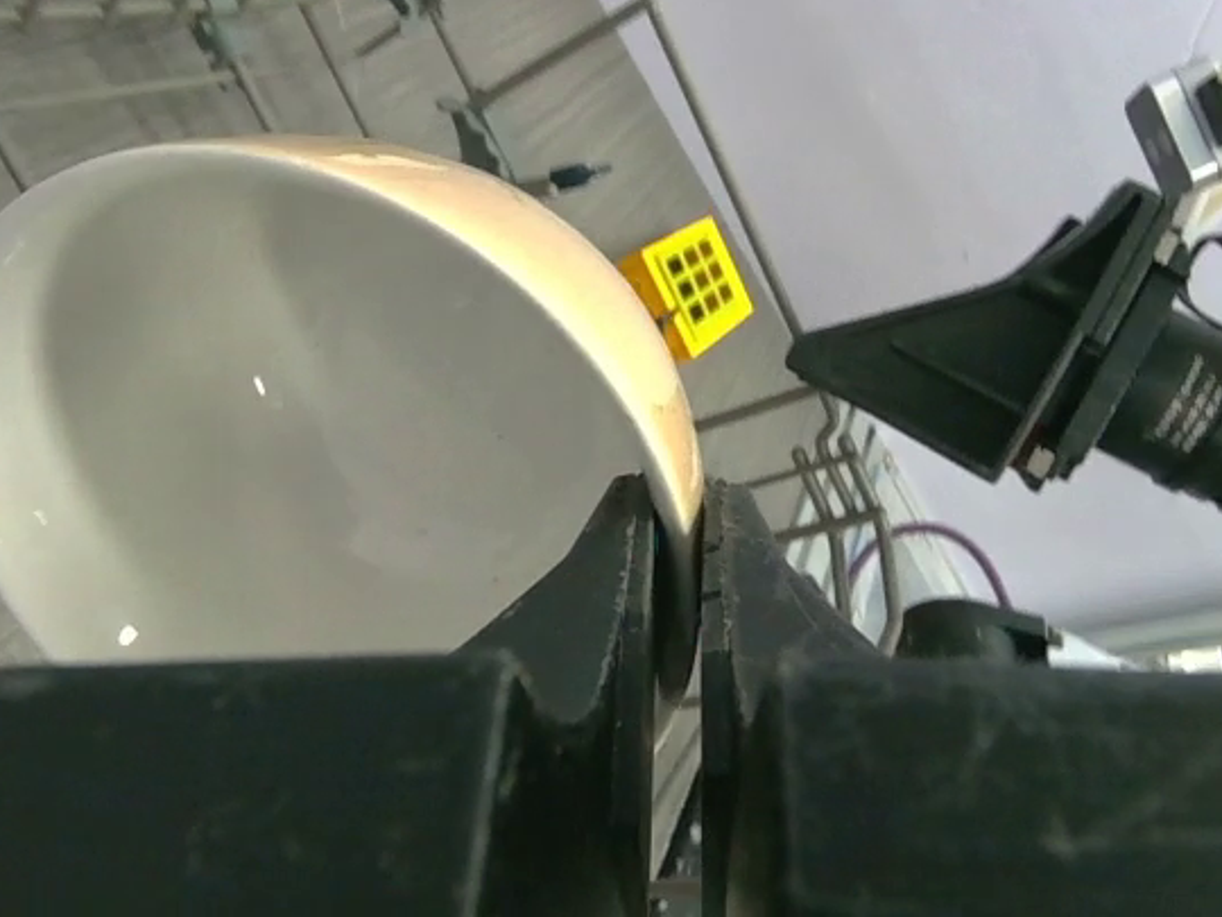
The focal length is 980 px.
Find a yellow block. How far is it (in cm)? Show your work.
Pixel: (686, 281)
Opposite edges: (665, 239), (715, 341)
Size in pixels = √((715 − 665)² + (341 − 239)²) = 114 px
Real size ≈ 6.5 cm
Distance = focal length × real size / size in pixels = 980 × 6.5 / 114 = 55.9 cm
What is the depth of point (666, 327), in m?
0.535
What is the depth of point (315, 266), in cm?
16.8
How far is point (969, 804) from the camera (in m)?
0.030
